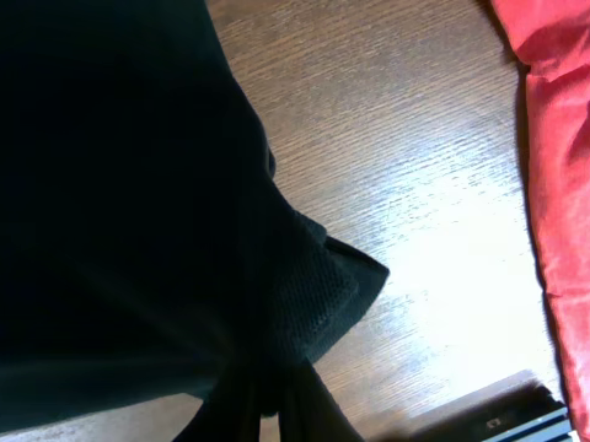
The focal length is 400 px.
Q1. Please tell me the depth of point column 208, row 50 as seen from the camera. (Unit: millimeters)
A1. 188

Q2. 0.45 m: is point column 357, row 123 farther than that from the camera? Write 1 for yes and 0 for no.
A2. 0

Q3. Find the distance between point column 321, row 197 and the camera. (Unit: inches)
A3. 9.1

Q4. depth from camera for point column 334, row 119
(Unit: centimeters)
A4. 21.9

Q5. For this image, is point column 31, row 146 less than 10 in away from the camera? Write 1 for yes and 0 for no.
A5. 1

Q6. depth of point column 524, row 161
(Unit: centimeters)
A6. 24.6

